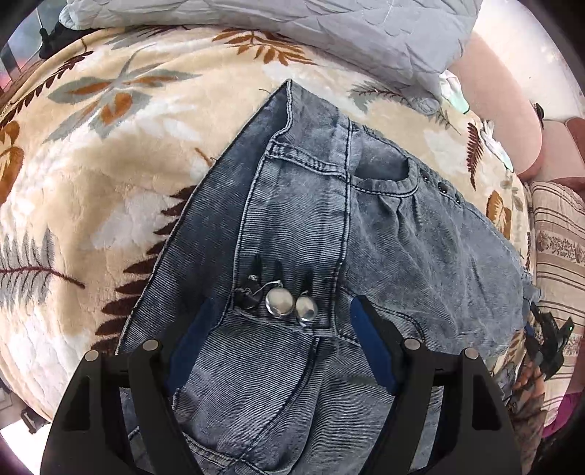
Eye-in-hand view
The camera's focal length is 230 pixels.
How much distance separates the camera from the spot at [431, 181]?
18.4 cm
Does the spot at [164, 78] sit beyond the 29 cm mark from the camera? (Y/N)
N
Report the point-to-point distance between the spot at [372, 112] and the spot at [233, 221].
20.0 cm
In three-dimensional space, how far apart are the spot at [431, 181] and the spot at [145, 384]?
25.7 cm
